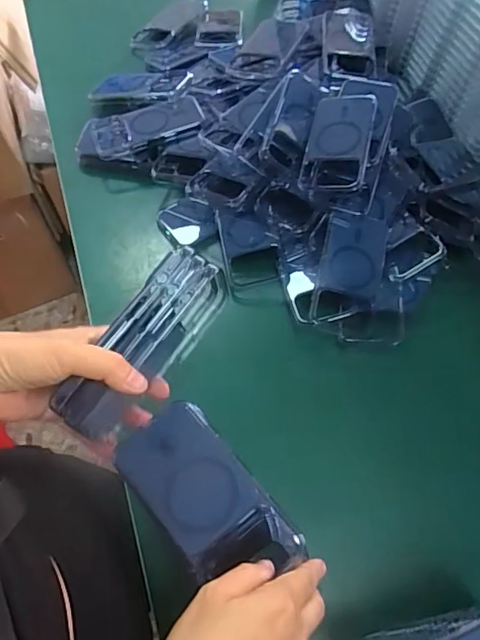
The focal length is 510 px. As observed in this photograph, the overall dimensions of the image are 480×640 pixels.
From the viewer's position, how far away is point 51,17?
97.2cm

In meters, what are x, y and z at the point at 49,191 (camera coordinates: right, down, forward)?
(-0.437, -0.295, 1.200)

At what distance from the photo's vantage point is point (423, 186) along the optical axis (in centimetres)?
61.5

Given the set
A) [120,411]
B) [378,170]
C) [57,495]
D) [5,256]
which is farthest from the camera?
[5,256]

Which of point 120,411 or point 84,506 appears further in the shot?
point 120,411

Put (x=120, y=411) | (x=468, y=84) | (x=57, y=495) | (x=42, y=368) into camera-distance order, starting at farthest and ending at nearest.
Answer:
(x=468, y=84)
(x=120, y=411)
(x=57, y=495)
(x=42, y=368)

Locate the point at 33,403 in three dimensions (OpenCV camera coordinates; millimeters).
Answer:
(-146, 60, 364)

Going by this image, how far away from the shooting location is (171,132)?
701 millimetres

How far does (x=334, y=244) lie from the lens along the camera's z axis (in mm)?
625

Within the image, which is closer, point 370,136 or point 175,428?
point 175,428

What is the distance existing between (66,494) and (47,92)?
0.937 metres

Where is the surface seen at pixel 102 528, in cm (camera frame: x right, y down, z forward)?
(-9.8, 15.0, 36.3)

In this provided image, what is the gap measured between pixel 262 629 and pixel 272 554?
75 mm

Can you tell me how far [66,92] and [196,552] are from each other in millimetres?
987

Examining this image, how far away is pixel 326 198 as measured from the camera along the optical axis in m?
0.617

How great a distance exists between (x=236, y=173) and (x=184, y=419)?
1.169ft

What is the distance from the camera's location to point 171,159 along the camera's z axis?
697 mm

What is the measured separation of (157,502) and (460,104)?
0.667 meters

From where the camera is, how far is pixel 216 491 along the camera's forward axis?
37.0 cm

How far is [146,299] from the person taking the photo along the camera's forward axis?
0.363m

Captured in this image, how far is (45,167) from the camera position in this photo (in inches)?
45.78

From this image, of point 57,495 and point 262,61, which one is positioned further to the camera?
point 262,61

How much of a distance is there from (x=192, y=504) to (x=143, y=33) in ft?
2.588
